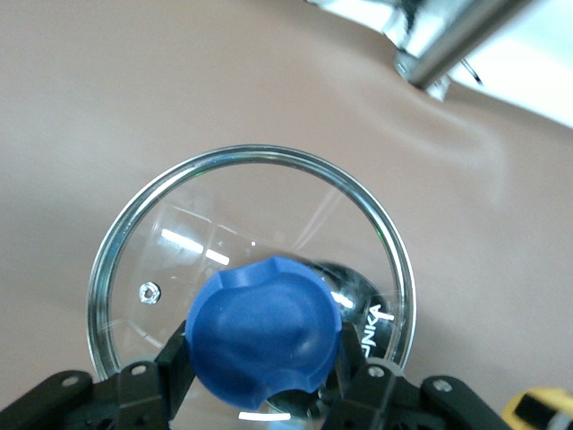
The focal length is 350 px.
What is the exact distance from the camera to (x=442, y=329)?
474mm

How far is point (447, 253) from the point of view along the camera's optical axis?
0.48 meters

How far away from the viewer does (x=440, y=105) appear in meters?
0.50

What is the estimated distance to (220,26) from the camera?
1.531 feet

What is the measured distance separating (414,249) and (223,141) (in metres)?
0.30

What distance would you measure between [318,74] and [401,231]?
245mm

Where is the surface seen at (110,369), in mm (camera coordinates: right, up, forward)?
(-89, -75, 172)

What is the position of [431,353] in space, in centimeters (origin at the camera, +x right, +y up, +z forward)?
(19.3, -18.3, 46.9)

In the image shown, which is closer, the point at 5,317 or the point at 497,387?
the point at 5,317

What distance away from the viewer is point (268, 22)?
0.47 metres

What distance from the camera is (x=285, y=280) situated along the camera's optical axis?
5.29 inches

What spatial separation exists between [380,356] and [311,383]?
3.29 inches

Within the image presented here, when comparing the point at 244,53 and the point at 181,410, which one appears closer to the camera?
the point at 181,410

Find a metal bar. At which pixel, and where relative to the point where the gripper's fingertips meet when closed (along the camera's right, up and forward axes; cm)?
(466, 35), offset (20.2, 26.1, 20.7)

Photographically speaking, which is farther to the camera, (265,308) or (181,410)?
(181,410)

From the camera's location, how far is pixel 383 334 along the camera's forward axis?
197 mm

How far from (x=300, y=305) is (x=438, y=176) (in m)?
0.42

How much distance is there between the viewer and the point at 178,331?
0.14 meters
